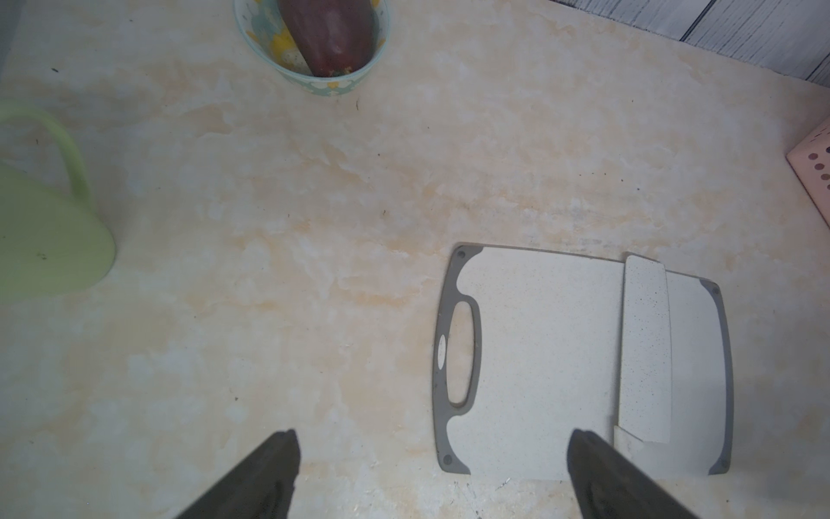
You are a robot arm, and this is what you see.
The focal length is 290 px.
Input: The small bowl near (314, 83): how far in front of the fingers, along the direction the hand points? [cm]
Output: Approx. 21.4 cm
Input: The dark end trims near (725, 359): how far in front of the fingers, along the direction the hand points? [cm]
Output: Approx. 19.0 cm
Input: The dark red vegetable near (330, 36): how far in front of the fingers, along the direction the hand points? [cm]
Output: Approx. 21.3 cm
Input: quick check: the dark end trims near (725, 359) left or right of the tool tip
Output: Right
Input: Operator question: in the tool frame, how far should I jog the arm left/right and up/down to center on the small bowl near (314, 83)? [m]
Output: 0.088 m to the left, 0.108 m up
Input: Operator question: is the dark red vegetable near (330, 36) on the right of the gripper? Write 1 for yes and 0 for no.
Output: 0
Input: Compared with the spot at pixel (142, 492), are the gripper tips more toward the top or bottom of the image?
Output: Top
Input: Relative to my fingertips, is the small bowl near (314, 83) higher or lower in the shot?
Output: Higher
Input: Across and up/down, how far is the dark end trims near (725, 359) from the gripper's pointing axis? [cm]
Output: 34.9 cm to the right, 14.8 cm down
